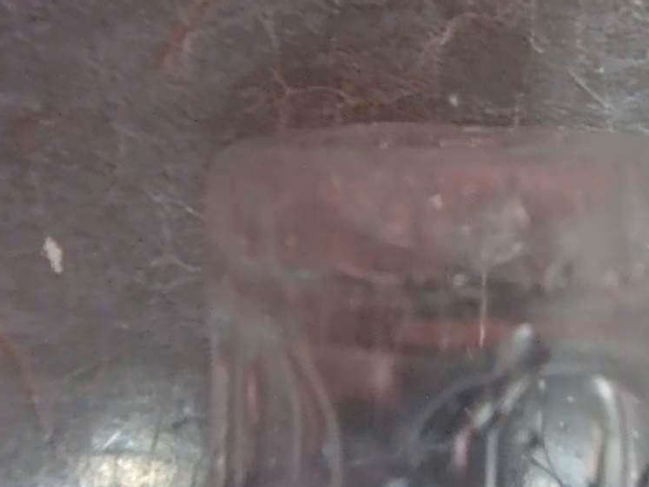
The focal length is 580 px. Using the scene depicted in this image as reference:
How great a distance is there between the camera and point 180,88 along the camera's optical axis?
106mm

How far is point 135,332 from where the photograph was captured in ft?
0.38

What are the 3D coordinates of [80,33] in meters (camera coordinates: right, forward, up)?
(-0.039, 0.105, 0.033)

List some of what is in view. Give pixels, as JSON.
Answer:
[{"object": "clear blue-labelled plastic bottle", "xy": [466, 324]}]

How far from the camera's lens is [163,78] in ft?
0.35

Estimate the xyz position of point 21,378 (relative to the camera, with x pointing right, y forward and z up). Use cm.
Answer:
(-5.0, 11.7, -2.0)

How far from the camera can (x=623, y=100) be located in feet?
0.34

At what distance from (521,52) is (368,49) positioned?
2.9 centimetres

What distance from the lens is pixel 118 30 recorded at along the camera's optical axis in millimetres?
104

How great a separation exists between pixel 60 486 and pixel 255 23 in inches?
3.28

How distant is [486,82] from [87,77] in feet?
0.23

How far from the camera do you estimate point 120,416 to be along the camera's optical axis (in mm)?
118

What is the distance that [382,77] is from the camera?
104 millimetres

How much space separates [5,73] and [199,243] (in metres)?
0.04

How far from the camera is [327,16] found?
102 millimetres
